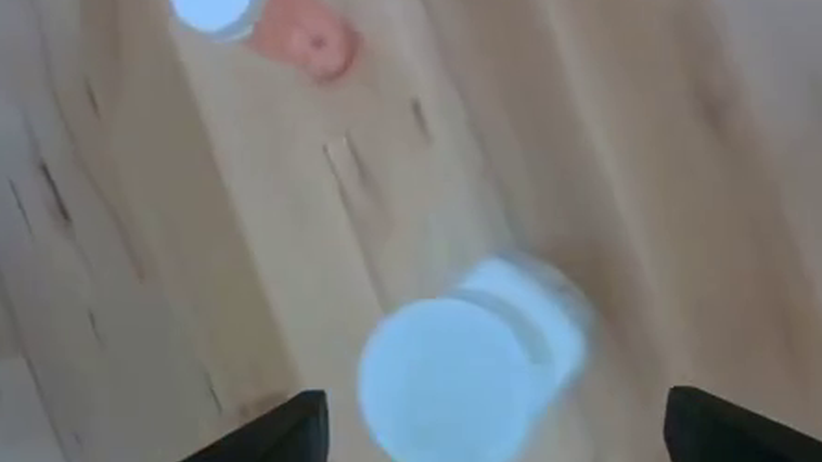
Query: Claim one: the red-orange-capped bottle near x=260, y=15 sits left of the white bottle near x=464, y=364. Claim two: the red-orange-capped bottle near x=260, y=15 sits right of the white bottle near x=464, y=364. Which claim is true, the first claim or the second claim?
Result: The first claim.
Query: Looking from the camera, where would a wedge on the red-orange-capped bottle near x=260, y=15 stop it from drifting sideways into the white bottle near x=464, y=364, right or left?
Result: Right.
